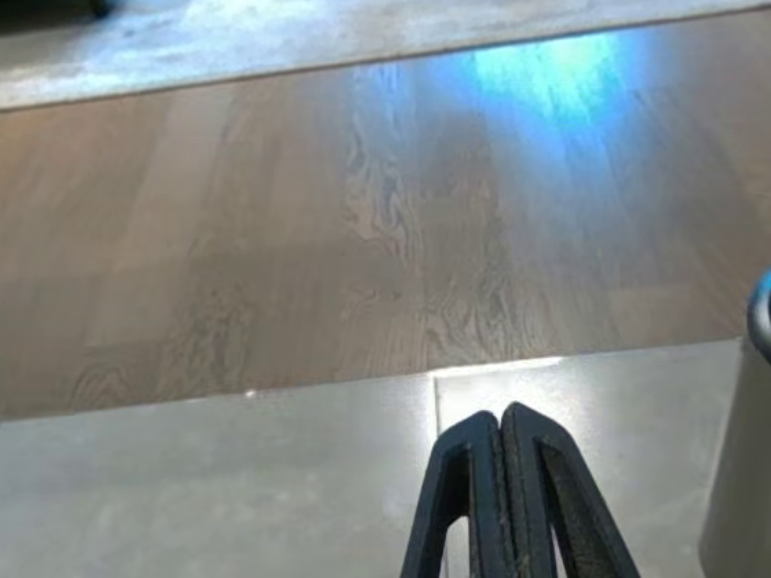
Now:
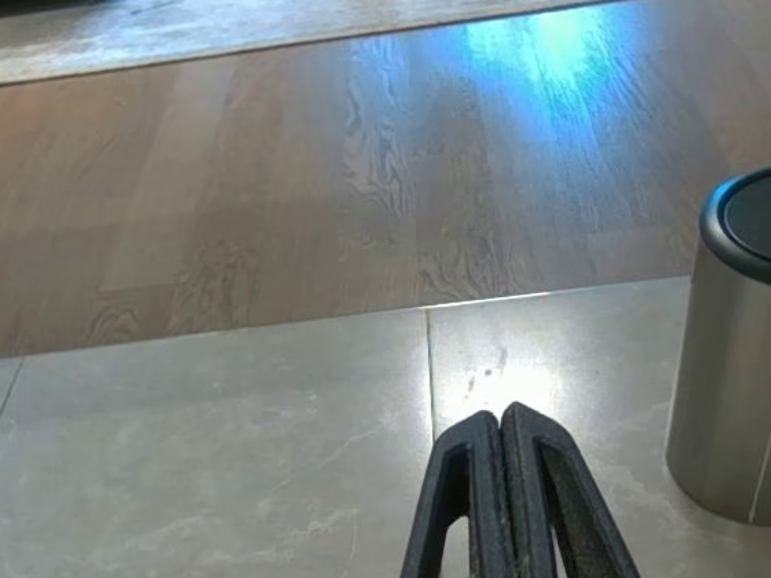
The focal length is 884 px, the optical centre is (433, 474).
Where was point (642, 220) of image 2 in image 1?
[667, 276]
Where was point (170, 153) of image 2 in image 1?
[161, 191]
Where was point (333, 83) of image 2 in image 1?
[336, 115]
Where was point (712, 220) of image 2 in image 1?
[762, 314]
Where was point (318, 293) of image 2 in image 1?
[318, 355]
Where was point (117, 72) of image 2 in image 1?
[108, 99]
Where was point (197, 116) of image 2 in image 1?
[191, 150]
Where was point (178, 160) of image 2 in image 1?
[170, 199]
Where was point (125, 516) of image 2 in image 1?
out of view
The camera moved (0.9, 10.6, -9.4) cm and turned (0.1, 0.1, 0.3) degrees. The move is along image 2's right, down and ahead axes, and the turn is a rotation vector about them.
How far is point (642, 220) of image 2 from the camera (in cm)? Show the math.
Same point in image 1: (667, 276)
Lens distortion: small
Without the rotation = (667, 276) rotated by (-0.1, -0.1, -0.3) degrees = (664, 276)
Shift in y = 276 - 220 = 56 px
Pixels from centre = 276 - 474 = -198 px
Depth = (focal length · move down - pixels from centre · move ahead) / shift = (884 · 10.6 - (-198) · (-9.4)) / 56 = (9370.4 - 1861.2) / 56 = 7509.2 / 56 = 134.1 cm
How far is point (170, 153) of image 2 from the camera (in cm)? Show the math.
Same point in image 1: (161, 191)
Lens distortion: small
Without the rotation = (161, 191) rotated by (-0.1, -0.1, -0.3) degrees = (158, 194)
Shift in y = 194 - 153 = 41 px
Pixels from centre = 194 - 474 = -280 px
Depth = (focal length · move down - pixels from centre · move ahead) / shift = (884 · 10.6 - (-280) · (-9.4)) / 41 = (9370.4 - 2632) / 41 = 6738.4 / 41 = 164.4 cm
